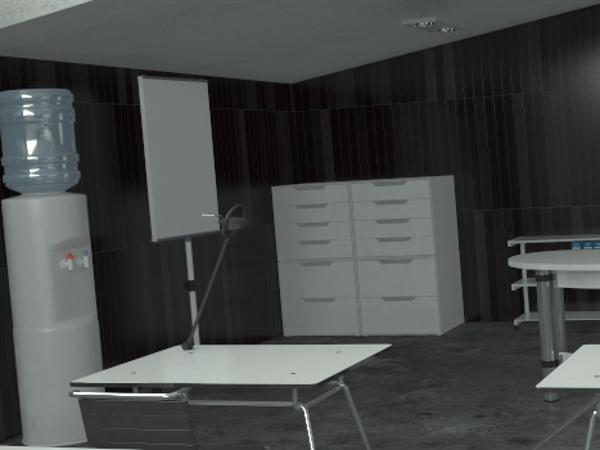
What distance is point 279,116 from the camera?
29.9ft

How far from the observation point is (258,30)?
679 cm

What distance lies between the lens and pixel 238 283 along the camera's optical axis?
8.37 meters

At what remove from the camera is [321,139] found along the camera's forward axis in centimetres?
927

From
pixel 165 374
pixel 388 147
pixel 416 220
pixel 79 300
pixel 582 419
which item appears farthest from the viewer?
pixel 388 147

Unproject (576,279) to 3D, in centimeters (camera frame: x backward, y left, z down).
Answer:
(-572, -141, 28)

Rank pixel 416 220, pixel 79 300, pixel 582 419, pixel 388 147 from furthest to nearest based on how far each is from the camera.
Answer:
pixel 388 147 > pixel 416 220 > pixel 79 300 > pixel 582 419

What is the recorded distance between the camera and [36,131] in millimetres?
5767

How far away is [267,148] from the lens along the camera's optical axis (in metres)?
8.90

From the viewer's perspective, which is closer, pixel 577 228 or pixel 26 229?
pixel 26 229

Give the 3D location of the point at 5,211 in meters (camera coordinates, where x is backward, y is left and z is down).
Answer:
(-5.84, 1.45, -0.07)

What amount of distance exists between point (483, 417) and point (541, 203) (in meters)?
3.21

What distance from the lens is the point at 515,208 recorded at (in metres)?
8.64

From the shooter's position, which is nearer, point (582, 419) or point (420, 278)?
point (582, 419)

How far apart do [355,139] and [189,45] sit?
2571 mm

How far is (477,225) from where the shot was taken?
28.8 feet

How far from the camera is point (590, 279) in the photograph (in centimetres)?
567

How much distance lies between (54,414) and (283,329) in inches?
132

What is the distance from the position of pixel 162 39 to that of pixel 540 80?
3.25 meters

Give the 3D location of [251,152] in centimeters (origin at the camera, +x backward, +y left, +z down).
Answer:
(-865, 36, -55)

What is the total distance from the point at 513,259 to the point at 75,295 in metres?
2.30

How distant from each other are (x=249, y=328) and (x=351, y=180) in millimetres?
1532

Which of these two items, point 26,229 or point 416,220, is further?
point 416,220
